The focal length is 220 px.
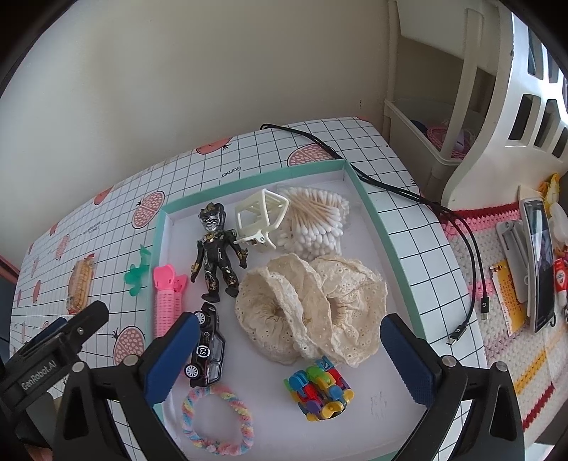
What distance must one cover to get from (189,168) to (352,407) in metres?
0.379

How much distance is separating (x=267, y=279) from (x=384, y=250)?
108 millimetres

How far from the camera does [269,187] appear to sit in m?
0.242

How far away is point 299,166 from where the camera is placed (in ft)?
0.752

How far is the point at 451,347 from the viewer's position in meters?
0.144

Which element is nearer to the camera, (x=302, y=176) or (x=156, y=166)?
(x=302, y=176)

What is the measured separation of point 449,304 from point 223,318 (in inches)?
8.47

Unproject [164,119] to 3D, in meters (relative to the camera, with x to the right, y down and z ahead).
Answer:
(-0.251, -0.266, 0.331)

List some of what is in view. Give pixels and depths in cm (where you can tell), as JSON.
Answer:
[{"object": "black cable", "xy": [474, 249]}, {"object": "pastel bracelet", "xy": [217, 422]}, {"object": "black toy car", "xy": [208, 345], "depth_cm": 14.8}, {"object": "multicoloured block toy", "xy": [320, 392], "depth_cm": 12.0}, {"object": "cotton swabs", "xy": [314, 221], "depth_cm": 19.0}, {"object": "pink hair roller", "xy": [165, 294], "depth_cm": 17.8}]

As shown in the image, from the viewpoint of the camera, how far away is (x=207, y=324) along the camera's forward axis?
0.155m

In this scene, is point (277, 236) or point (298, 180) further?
point (298, 180)

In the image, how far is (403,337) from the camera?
3.08 inches

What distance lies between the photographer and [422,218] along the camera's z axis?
0.210 meters

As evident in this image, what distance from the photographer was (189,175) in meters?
0.303

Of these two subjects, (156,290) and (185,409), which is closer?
(185,409)

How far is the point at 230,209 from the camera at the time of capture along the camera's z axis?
0.243 meters

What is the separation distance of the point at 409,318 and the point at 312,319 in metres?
0.082

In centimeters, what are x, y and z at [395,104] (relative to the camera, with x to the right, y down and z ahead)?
(21.9, -29.8, 33.2)
